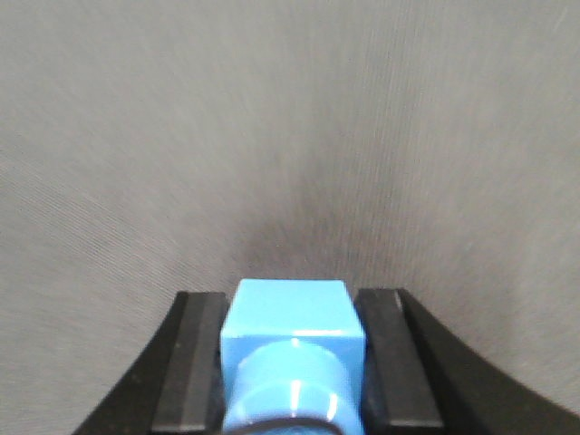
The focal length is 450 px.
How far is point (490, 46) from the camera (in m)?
0.236
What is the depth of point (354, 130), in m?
0.229
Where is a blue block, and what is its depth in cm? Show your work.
Pixel: (293, 334)
Edges: (221, 353), (363, 358)
Apparent span = sqrt((363 - 221)^2 + (358 - 353)^2) = 142 px
Physical span ≈ 2.8 cm
Distance = focal length * physical span / apparent span = 450 * 2.8 / 142 = 8.9 cm
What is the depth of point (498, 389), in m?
0.070
